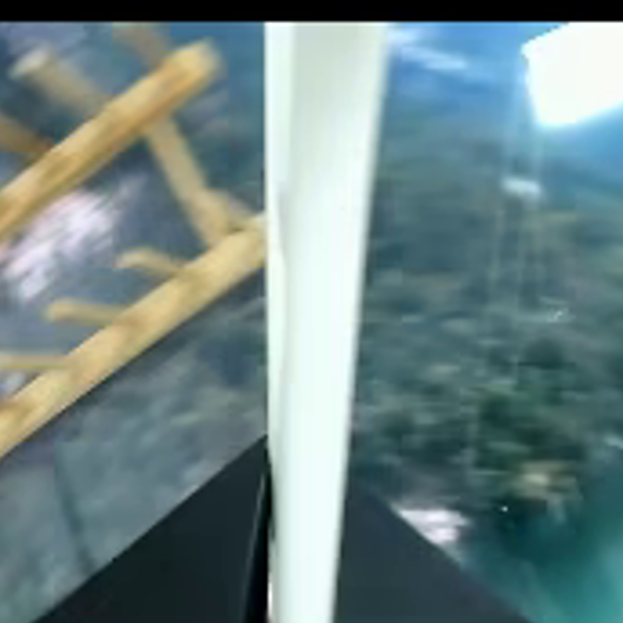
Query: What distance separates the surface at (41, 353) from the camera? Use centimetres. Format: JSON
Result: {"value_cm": 46.9}
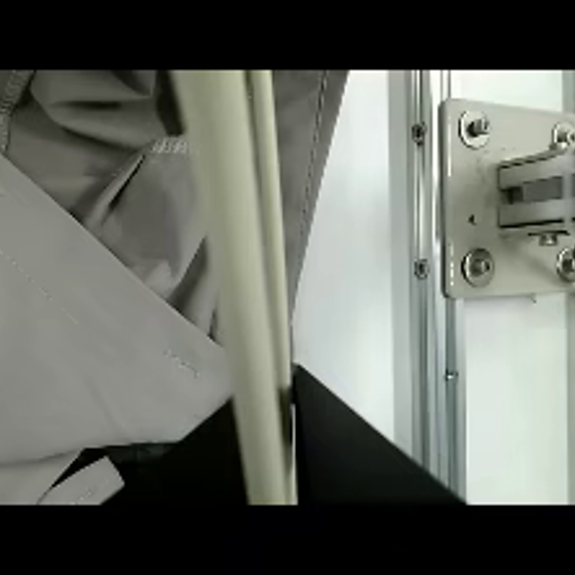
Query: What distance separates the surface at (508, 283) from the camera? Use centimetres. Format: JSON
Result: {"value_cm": 33.6}
